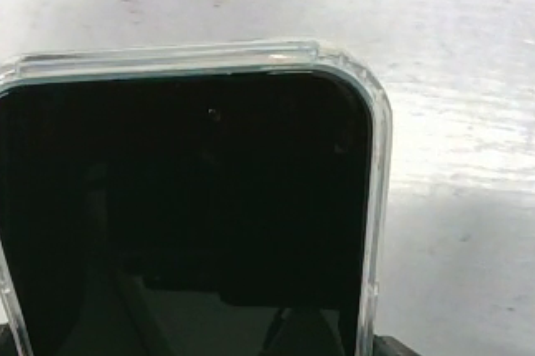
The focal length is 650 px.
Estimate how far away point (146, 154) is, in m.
0.112
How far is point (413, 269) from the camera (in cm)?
23.9
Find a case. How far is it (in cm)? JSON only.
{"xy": [204, 60], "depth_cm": 10.3}
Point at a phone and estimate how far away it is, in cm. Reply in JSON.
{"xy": [178, 202], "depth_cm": 11.7}
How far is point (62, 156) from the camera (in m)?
0.113
